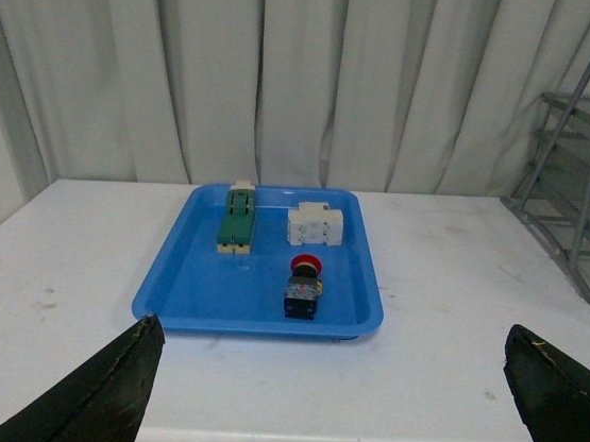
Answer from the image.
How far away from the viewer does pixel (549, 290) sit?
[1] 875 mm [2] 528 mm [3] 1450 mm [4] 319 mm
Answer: [2]
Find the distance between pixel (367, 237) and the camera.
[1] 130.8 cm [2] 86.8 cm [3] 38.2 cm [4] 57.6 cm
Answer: [4]
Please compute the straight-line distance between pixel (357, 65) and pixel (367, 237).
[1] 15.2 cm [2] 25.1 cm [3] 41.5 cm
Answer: [2]
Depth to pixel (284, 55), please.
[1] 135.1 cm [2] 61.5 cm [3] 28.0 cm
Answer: [2]
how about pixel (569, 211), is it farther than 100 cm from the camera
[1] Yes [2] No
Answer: [2]
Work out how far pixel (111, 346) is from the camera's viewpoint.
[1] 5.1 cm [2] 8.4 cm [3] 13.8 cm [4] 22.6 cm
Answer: [2]
